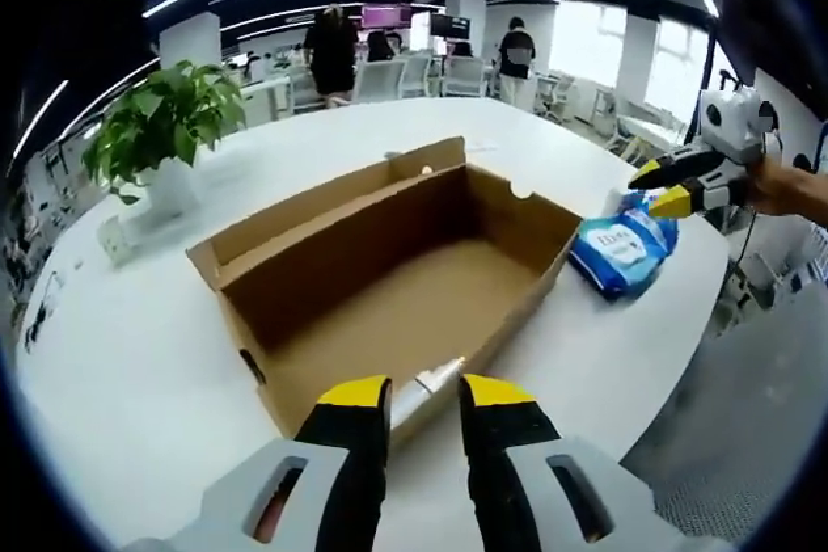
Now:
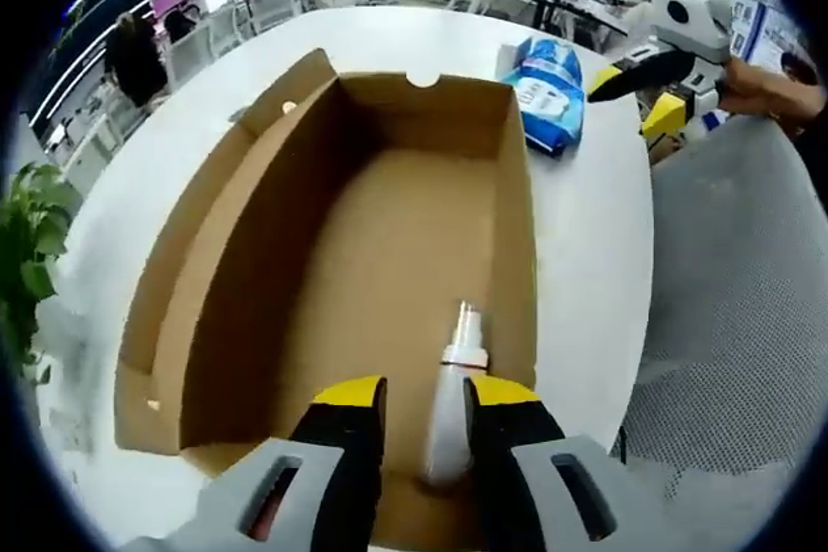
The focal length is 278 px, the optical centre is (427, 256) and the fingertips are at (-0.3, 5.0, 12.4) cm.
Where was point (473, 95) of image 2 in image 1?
[555, 218]
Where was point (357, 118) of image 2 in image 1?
[466, 203]
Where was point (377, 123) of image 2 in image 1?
[479, 214]
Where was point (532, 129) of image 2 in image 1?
[595, 265]
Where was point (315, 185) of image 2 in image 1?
[403, 235]
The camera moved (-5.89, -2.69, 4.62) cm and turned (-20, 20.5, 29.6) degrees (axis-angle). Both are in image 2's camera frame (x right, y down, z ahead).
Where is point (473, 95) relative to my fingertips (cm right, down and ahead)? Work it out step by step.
In image 1: (555, 218)
Lens distortion: large, but it has little effect on this depth
Corrected for the turn = (555, 218) rotated by (20, -20.5, -29.6) degrees = (398, 81)
Parallax in x = 398 - 473 = -75 px
Pixels from centre = 398 - 427 = -29 px
Depth = (focal length × move right - pixels from centre × move ahead) / parallax = (278 × (-5.89) - (-29) × 4.62) / (-75) = (-1637.42 - (-133.98)) / (-75) = -1503.44 / (-75) = 20.0 cm
Right of the camera ≈ 3.8 cm
Down from the camera ≈ -13.3 cm
From the fingertips = (right, down, depth) - fingertips = (3.8, -13.3, 20.0) - (-0.3, 5.0, 12.4) = (4.1, -18.3, 7.6) cm
Between the fingers? no
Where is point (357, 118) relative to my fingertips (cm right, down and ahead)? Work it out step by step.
In image 1: (466, 203)
Lens distortion: too large to triangulate
Depth by eye ≈ 23.1 cm
Right of the camera ≈ -6.6 cm
Down from the camera ≈ -12.8 cm
From the fingertips = (right, down, depth) - fingertips = (-6.6, -12.8, 23.1) - (-0.3, 5.0, 12.4) = (-6.3, -17.8, 10.7) cm
Between the fingers? no
